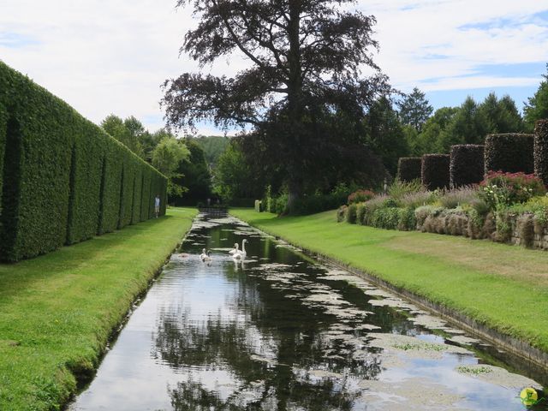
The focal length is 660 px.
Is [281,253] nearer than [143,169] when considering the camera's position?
Yes

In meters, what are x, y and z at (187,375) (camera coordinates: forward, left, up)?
(7.11, 0.94, -1.84)

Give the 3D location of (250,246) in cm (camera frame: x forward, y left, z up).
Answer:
(2691, 96, -167)

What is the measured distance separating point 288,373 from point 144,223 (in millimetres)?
32009

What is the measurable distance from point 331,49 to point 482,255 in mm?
32555

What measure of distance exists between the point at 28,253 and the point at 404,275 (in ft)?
28.3

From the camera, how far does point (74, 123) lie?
19203 millimetres

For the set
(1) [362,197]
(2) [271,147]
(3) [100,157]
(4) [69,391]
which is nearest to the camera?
(4) [69,391]

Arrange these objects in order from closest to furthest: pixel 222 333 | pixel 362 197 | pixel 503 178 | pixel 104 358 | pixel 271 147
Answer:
pixel 104 358
pixel 222 333
pixel 503 178
pixel 362 197
pixel 271 147

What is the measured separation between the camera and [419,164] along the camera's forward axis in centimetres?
3934

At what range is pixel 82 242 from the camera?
21.2m

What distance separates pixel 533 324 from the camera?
8.98 m

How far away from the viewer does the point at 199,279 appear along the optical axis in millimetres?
15555

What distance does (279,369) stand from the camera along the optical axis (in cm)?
744

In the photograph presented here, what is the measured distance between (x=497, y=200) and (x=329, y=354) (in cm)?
1240

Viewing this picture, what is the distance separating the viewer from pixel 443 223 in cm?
2194

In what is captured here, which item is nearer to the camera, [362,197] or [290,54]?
[362,197]

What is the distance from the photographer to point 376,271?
53.2 feet

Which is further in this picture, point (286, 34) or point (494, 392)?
point (286, 34)

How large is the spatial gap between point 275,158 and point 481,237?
26.3 metres

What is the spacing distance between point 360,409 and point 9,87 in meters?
10.6

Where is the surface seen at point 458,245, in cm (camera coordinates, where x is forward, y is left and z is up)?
(1855, -521, -112)

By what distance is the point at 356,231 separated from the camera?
28.5 meters
